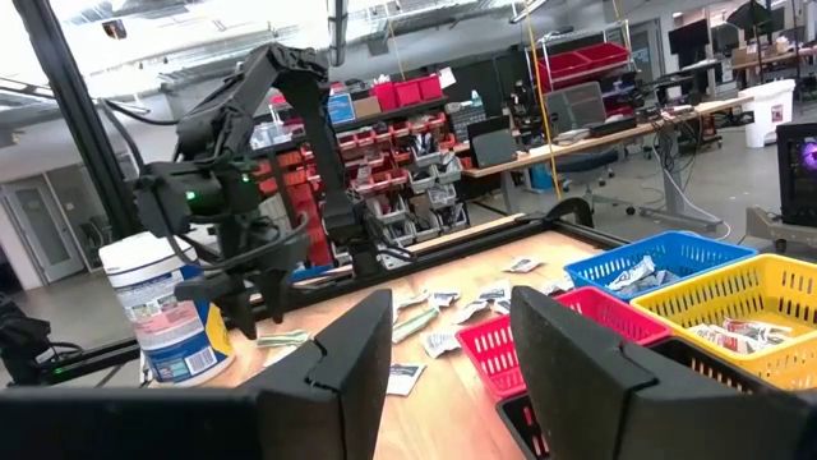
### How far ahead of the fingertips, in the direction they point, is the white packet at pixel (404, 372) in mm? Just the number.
284

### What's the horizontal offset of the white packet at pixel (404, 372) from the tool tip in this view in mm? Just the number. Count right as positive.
-18

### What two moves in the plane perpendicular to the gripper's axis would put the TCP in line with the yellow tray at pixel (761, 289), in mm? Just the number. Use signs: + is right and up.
[323, -131]

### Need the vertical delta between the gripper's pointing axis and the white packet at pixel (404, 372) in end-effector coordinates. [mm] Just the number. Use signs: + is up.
-253

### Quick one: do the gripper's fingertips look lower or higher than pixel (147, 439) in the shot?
higher

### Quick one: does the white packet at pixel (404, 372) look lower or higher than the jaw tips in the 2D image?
lower

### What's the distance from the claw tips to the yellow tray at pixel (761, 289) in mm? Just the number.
430

